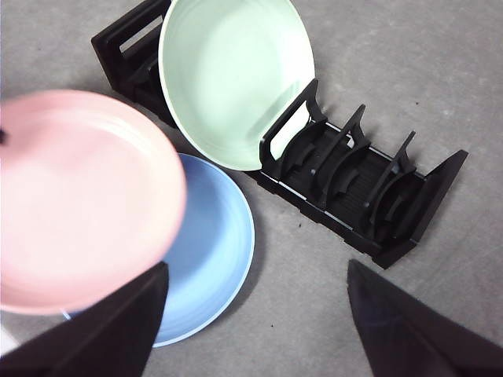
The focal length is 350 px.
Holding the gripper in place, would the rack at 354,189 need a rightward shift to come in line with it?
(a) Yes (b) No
(b)
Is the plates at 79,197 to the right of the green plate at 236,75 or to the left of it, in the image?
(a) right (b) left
(b)
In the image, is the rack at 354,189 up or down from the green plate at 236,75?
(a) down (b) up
(a)
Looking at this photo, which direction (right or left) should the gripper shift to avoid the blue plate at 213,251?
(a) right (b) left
(a)
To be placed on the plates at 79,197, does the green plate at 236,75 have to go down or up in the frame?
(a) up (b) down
(b)
